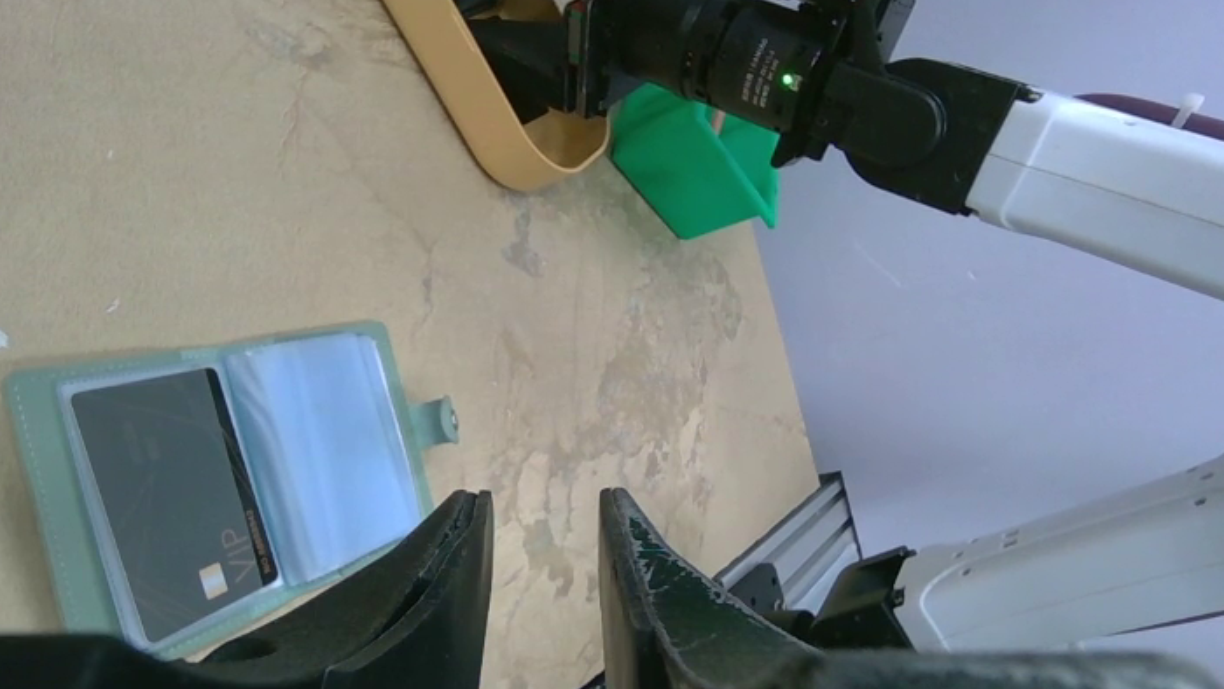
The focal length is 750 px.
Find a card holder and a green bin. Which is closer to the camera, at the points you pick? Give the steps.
Card holder: pixel (329, 434), depth ≈ 31.3 cm
Green bin: pixel (696, 156), depth ≈ 52.8 cm
Depths: 31.3 < 52.8
Closer: card holder
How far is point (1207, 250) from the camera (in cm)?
29.2
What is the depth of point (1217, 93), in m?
0.535
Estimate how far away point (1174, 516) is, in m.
0.331
